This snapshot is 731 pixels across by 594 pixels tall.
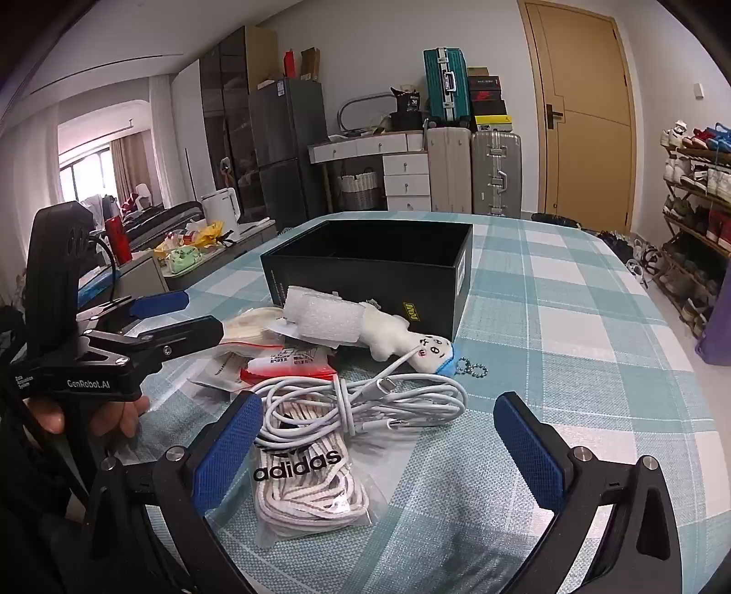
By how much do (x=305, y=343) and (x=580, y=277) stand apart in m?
0.35

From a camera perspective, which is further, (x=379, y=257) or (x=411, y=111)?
(x=411, y=111)

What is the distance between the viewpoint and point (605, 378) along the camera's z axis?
165mm

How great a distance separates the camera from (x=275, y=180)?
2197mm

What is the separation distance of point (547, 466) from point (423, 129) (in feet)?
6.96

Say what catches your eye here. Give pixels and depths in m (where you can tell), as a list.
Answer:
- counter (571, 320): 0.232 m
- small plush keychain (410, 345)
- foam sheet (320, 320): 0.159 m
- coiled white cable (366, 400)
- black box (379, 270): 0.198 m

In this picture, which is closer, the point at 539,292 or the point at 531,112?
the point at 539,292

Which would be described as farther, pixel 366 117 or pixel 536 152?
pixel 366 117

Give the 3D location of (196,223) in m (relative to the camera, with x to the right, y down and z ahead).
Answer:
(-0.798, -0.411, 0.988)

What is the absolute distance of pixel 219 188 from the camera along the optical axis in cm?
254.4

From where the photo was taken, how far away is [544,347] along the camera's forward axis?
207 millimetres

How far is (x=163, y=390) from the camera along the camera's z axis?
19.6cm

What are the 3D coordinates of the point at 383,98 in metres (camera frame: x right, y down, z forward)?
(0.035, -1.821, 1.804)

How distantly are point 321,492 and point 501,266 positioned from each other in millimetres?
337

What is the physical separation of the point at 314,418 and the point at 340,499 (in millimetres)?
47

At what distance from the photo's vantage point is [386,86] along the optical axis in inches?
69.58

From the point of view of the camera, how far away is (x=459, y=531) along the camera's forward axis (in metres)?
0.10

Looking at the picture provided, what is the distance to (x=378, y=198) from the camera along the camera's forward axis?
2102 millimetres
